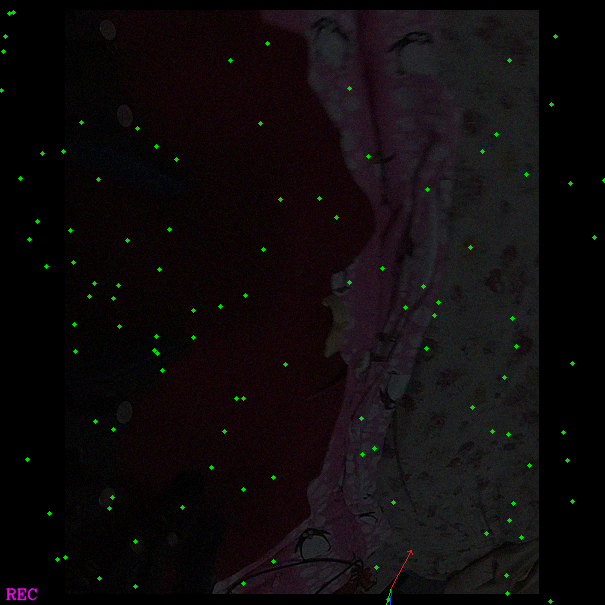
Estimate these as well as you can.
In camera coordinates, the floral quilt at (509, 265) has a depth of 26.4 cm.
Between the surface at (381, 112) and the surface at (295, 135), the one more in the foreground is the surface at (295, 135).
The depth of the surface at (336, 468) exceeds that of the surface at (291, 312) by 17.0 cm.
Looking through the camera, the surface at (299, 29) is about 15.5 cm away.
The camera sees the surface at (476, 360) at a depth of 29.9 cm.
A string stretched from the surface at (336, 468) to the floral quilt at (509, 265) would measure 29.6 cm.
